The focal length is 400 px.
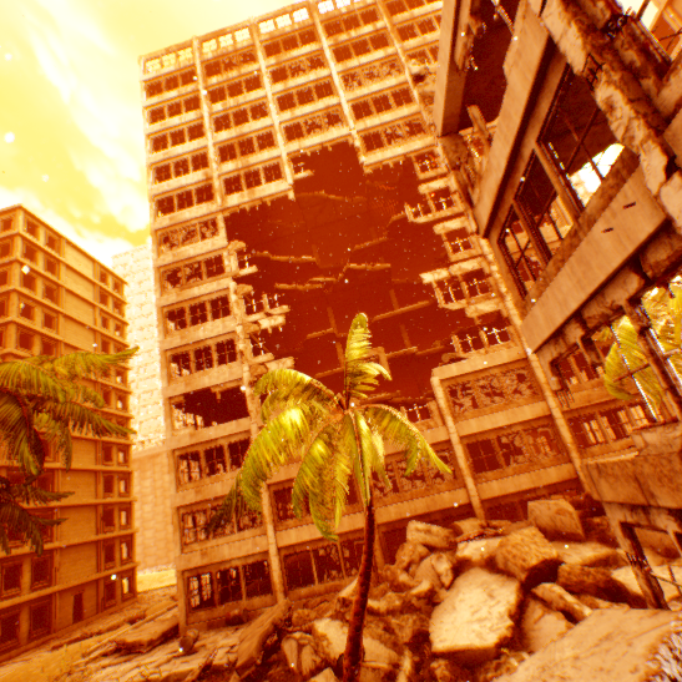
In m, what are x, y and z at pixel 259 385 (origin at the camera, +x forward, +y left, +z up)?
(9.41, 1.93, -1.06)

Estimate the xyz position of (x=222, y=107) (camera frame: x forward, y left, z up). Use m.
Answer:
(30.09, 9.00, 17.63)

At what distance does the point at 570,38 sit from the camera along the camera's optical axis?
15.9 ft

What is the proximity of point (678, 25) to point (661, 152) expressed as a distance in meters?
36.6

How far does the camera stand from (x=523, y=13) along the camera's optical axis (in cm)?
590

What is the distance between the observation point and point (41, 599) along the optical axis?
28963 millimetres

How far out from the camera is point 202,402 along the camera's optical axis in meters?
26.1

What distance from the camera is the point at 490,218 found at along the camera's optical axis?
897 centimetres

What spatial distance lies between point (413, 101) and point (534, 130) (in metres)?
25.1

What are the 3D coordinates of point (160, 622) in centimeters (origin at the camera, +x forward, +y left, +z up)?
(2002, 925, -1438)

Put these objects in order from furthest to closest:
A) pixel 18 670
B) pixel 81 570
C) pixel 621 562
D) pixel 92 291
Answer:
pixel 92 291 → pixel 81 570 → pixel 18 670 → pixel 621 562

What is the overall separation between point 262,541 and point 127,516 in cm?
2884

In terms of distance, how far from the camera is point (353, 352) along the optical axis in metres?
10.7

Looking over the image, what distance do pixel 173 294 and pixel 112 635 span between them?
19694mm

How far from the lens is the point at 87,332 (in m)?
41.9

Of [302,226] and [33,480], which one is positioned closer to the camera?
[33,480]

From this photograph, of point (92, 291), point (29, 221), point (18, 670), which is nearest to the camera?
point (18, 670)

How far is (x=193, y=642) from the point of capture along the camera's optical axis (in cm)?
1557

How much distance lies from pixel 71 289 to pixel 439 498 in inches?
1616

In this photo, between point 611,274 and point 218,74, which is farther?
point 218,74

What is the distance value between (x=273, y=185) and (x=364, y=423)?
22462mm

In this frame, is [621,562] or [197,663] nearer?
[621,562]

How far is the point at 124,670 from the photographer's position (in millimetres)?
15342
